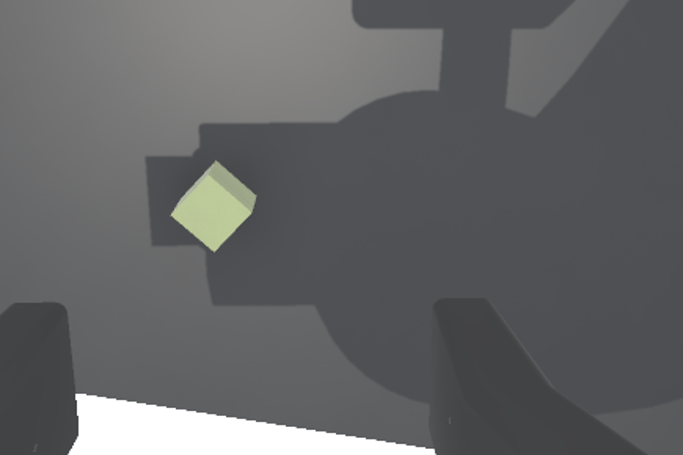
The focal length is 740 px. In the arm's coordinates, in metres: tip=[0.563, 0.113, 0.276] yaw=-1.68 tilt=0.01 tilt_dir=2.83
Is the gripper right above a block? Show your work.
Block: at (214, 206)
Where the gripper would land: (295, 109)
Offset right in the image ≈ -0.033 m
Offset up in the image ≈ -0.036 m
Image right, in the arm's axes = (cos(yaw), sin(yaw)) = (cos(-1.68), sin(-1.68)) = (-0.109, -0.994)
Image up, in the arm's axes = (-sin(yaw), cos(yaw)) = (0.994, -0.109)
Move = offset right × image right + offset up × image up = -0.033 × (-0.109, -0.994) + (-0.036) × (0.994, -0.109) = (-0.032, 0.037) m
Target = tip + move = (0.563, 0.113) + (-0.032, 0.037) = (0.531, 0.150) m
Length of the move = √((-0.032)² + 0.037²) = 0.049 m
Lined up (within 0.02 m)? 0.049 ≥ 0.02, so no
